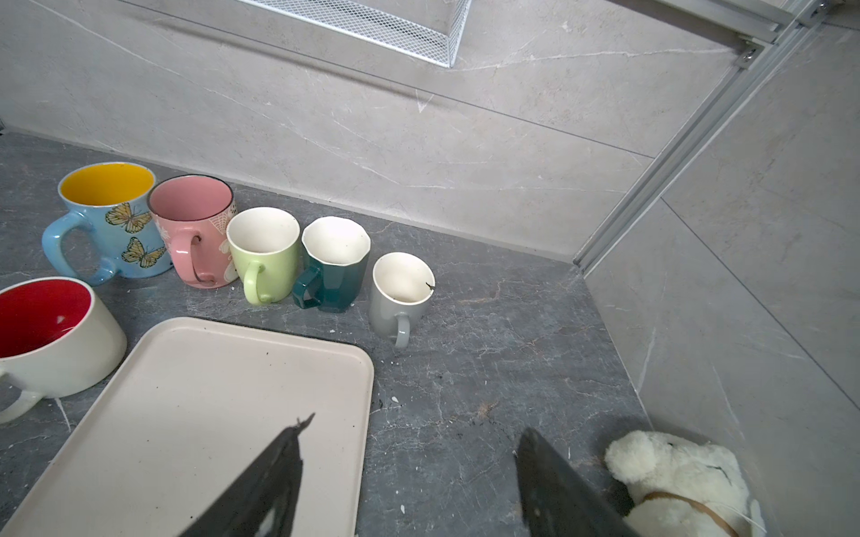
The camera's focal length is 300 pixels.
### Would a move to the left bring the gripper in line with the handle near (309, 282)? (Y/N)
Y.

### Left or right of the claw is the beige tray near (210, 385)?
Left.

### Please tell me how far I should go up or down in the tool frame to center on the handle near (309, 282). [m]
Down 0.081 m.

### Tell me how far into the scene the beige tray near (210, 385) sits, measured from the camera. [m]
About 0.341 m.

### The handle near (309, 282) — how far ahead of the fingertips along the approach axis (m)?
About 0.242 m.

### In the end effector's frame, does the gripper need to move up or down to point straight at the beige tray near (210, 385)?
Down.

